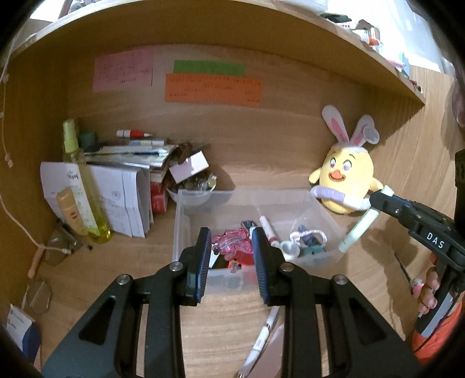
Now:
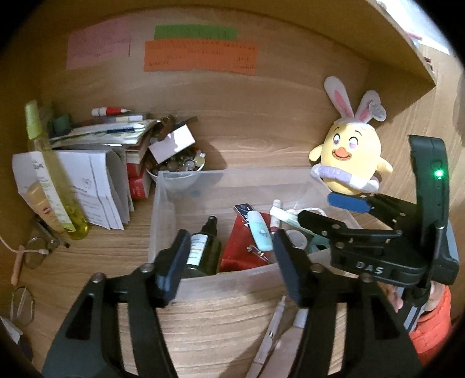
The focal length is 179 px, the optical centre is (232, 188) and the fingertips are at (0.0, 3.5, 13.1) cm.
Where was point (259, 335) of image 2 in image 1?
[258, 327]
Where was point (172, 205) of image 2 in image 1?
[187, 219]
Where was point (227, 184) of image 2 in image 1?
[235, 202]
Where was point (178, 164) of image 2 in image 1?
[193, 185]
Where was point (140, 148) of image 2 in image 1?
[162, 169]
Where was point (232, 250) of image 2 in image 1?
[239, 257]
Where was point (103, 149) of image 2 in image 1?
[133, 168]
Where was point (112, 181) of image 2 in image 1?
[139, 195]
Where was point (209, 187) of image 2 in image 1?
[220, 205]
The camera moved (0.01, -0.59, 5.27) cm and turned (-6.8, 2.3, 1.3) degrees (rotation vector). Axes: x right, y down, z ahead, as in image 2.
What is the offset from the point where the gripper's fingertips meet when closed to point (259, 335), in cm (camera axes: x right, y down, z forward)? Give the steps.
In image 1: (258, 327)
Lens distortion: too large to triangulate
Estimated depth ≈ 14.9 cm
Right of the camera ≈ 3.1 cm
Down from the camera ≈ 16.5 cm
Offset = (right, down, depth) − fingertips = (3.1, 16.5, 14.9) − (0.0, 3.5, 13.1) = (3.1, 13.0, 1.8) cm
Would closing now pinch that exact spot? no
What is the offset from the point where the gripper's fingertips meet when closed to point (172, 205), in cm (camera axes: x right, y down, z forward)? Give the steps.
In image 1: (187, 219)
Lens distortion: small
Corrected for the turn = (187, 219) rotated by (6.8, -2.3, -1.3) degrees = (180, 199)
Shift in x = 180 − 172 = 8 px, too small to triangulate
Estimated depth ≈ 27.2 cm
Right of the camera ≈ -9.6 cm
Down from the camera ≈ 2.8 cm
Offset = (right, down, depth) − fingertips = (-9.6, 2.8, 27.2) − (0.0, 3.5, 13.1) = (-9.6, -0.7, 14.1) cm
Would closing now pinch that exact spot? no
